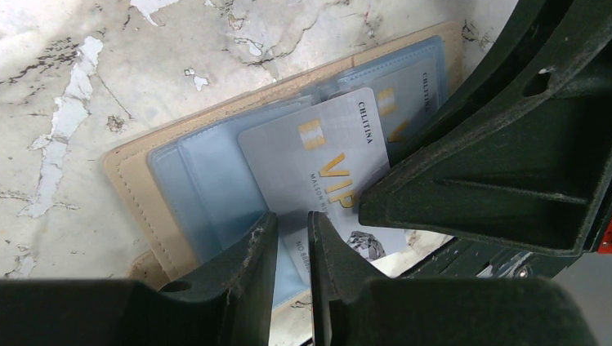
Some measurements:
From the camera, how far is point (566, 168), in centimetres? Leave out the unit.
12.2

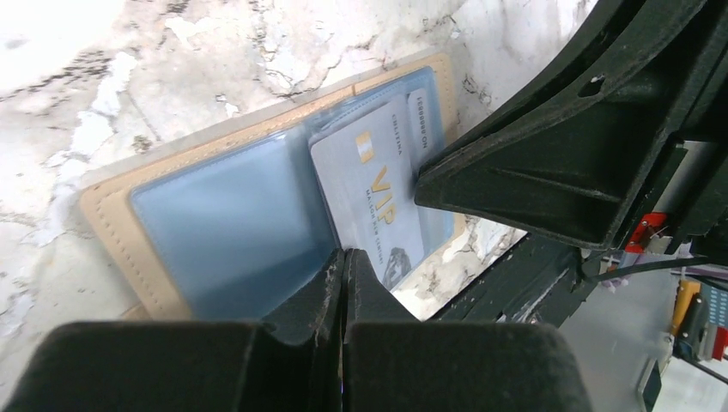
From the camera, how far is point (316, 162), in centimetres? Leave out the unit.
14.7

